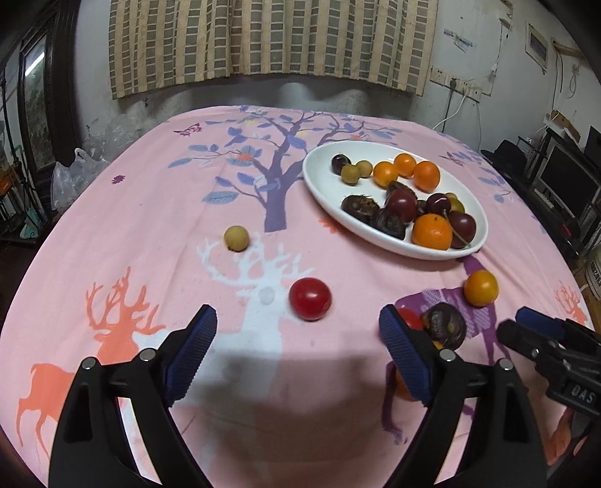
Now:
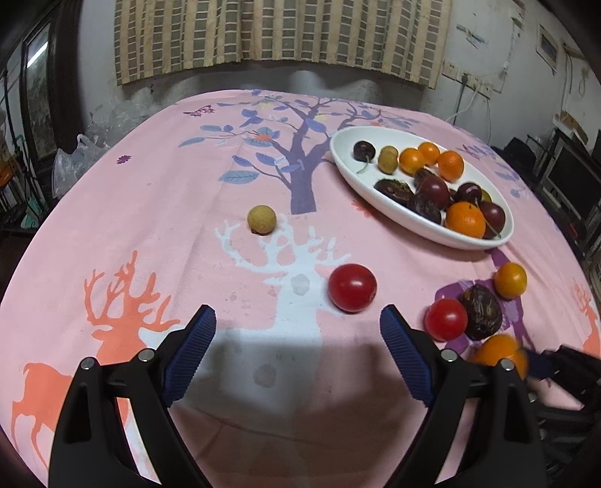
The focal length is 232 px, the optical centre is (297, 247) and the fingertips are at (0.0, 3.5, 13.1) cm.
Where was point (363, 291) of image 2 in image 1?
[318, 302]
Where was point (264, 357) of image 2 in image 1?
[231, 357]
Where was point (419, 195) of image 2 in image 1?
[383, 210]
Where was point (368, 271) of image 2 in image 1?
[323, 284]
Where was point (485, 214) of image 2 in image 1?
[454, 224]
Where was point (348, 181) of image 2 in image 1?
[316, 199]
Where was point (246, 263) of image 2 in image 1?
[221, 277]
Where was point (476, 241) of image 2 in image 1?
[440, 253]
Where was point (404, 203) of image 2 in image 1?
[367, 219]
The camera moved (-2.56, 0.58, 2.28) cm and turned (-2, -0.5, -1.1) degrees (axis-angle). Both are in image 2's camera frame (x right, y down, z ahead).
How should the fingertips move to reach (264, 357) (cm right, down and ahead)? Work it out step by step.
In image 1: (231, 357)
Lens distortion: too large to triangulate
Depth ≈ 12.3 cm
Right of the camera ≈ -1.9 cm
Down from the camera ≈ 6.4 cm
From the fingertips = (right, down, depth) − fingertips = (-1.9, 6.4, 12.3) − (0.0, 3.5, 13.1) = (-1.9, 2.9, -0.8) cm
Between the fingers? no
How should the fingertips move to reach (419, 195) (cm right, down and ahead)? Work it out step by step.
In image 1: (383, 210)
Lens distortion: too large to triangulate
Depth ≈ 18.4 cm
Right of the camera ≈ 11.0 cm
Down from the camera ≈ -4.7 cm
From the fingertips = (right, down, depth) − fingertips = (11.0, -4.7, 18.4) − (0.0, 3.5, 13.1) = (11.0, -8.2, 5.3) cm
Between the fingers? no
